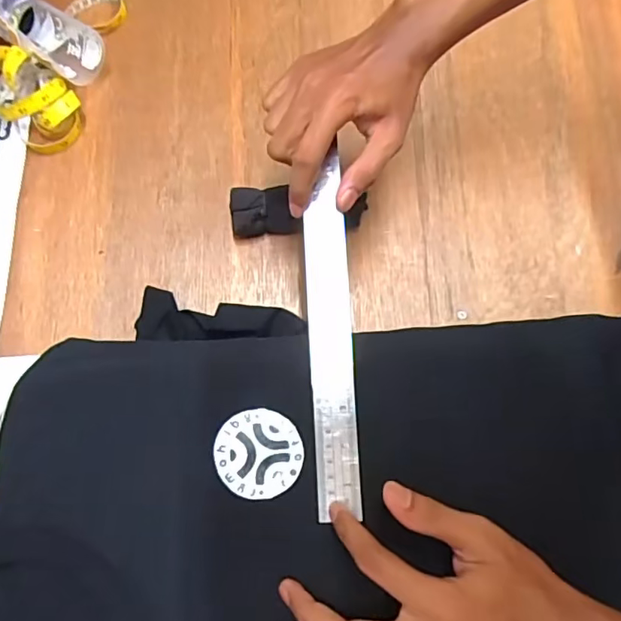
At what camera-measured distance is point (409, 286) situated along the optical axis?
1.685 ft

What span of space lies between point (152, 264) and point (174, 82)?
20.6 centimetres

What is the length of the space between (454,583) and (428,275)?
0.288 meters

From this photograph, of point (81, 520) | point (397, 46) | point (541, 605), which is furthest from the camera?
point (397, 46)

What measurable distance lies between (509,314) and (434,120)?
21.6 cm

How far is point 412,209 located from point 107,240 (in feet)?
0.977

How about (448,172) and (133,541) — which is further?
(448,172)

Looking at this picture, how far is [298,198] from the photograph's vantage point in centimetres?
38.9

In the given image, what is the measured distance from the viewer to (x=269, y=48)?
570mm

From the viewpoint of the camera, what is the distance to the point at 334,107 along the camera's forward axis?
36.9 centimetres

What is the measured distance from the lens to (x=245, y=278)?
50.3 cm

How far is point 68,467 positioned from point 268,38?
470 mm

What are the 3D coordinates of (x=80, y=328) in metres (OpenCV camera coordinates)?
(-0.212, 0.017, 0.480)

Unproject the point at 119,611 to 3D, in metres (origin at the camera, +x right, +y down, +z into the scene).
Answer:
(-0.121, 0.192, 0.334)

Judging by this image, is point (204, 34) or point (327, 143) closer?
point (327, 143)

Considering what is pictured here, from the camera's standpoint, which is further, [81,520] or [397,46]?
[397,46]

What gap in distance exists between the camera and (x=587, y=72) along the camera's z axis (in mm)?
596

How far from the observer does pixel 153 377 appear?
0.373m

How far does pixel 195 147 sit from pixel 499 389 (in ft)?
1.200

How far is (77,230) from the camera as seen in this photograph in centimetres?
50.4

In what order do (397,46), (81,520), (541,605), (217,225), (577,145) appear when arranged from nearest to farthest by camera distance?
(541,605) < (81,520) < (397,46) < (217,225) < (577,145)

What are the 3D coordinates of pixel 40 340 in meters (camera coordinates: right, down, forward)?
(-0.245, 0.027, 0.474)

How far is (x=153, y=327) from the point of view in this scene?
45.9 cm
